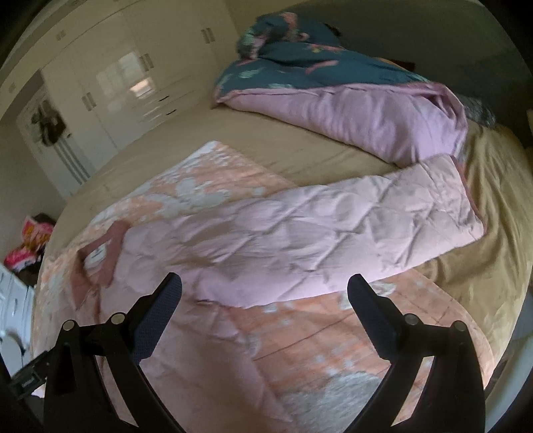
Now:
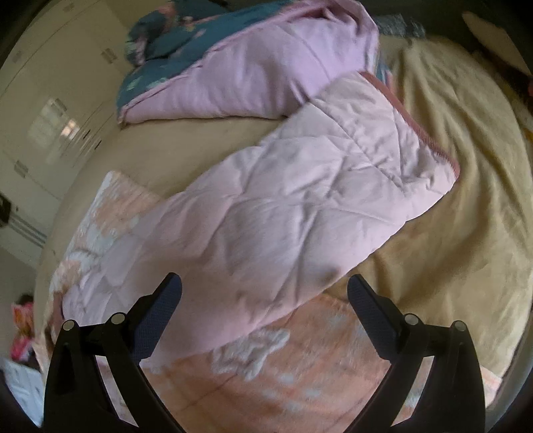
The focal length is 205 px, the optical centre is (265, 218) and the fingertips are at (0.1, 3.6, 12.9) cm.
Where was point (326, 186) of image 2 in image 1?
[425, 214]
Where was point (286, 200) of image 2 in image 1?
[406, 214]
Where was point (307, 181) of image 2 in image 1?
[417, 208]
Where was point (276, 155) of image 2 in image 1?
[400, 188]
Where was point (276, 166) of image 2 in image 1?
[401, 194]
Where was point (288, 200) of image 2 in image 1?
[407, 214]
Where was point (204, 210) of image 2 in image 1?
[353, 203]
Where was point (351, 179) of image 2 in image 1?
[437, 214]
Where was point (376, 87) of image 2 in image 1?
[457, 169]
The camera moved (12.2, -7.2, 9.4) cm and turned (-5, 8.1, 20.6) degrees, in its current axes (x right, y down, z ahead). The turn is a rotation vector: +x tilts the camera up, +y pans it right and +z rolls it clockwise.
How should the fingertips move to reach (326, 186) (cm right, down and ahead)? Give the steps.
In image 1: (425, 214)
Lens distortion: too large to triangulate
Depth ~ 14.2 cm
Right of the camera ~ 4.4 cm
Down from the camera ~ -2.3 cm
From the fingertips = (right, down, depth) - fingertips = (4.4, -2.3, 14.2) - (0.1, 3.6, 12.9) = (4.3, -5.9, 1.3) cm
Would the fingertips close on that exact spot? no
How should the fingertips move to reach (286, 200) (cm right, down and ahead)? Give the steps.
In image 1: (406, 214)
Lens distortion: too large to triangulate
Depth ~ 15.0 cm
Right of the camera = (x - centre x) * depth / focal length = (286 - 265) * 15.0 / 205 = 1.5 cm
Down from the camera = (y - centre y) * depth / focal length = (200 - 218) * 15.0 / 205 = -1.3 cm
From the fingertips = (right, down, depth) - fingertips = (1.5, -1.3, 15.0) - (0.1, 3.6, 12.9) = (1.4, -4.9, 2.1) cm
Would the fingertips close on that exact spot? no
